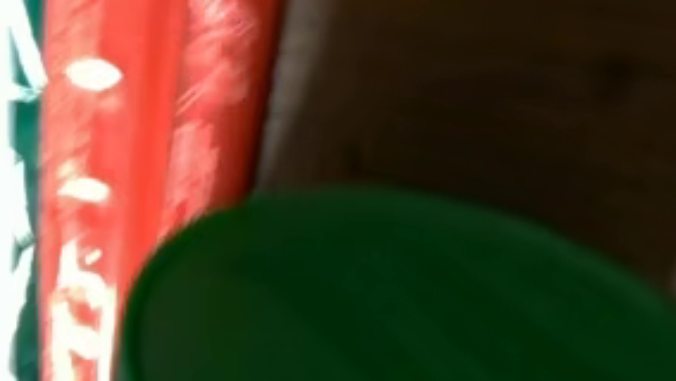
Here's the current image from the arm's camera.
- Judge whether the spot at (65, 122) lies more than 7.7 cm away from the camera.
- Yes.
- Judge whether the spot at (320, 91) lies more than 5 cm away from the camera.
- Yes.
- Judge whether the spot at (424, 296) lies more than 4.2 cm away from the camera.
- Yes.
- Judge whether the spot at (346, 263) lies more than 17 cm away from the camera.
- No.
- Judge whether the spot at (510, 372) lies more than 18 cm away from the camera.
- No.
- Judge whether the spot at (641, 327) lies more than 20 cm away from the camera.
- No.
